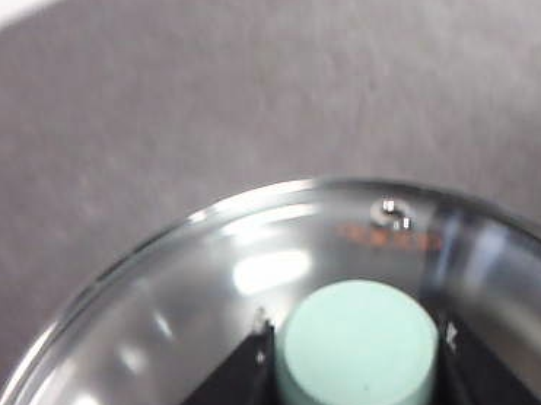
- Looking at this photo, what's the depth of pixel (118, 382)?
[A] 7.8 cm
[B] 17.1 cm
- B
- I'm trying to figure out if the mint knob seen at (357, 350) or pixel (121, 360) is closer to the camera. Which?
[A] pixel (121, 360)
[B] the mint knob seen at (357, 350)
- B
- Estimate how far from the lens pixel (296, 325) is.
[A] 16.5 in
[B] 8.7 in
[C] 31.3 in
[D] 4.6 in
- D
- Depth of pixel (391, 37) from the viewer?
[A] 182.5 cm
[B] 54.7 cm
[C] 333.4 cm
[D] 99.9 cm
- B
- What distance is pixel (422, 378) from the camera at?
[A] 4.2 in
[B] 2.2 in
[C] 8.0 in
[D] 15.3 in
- A
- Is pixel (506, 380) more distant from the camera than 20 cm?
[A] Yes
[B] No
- B
